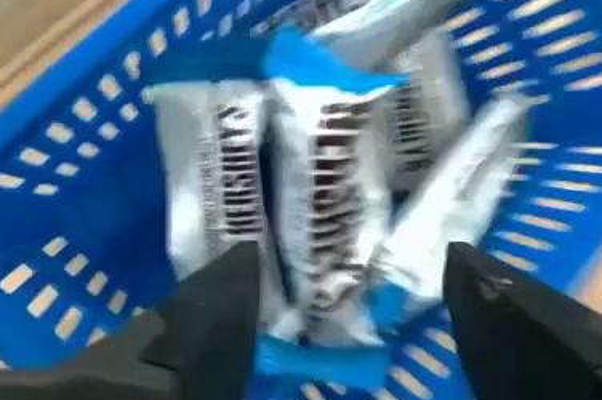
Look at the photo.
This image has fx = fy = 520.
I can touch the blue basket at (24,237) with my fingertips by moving 3 in to the left, 0 in up and 0 in forward.
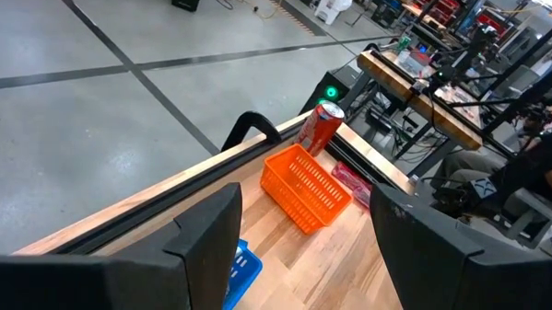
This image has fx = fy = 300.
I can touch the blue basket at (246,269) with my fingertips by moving 2 in to the left, 8 in down and 8 in forward.
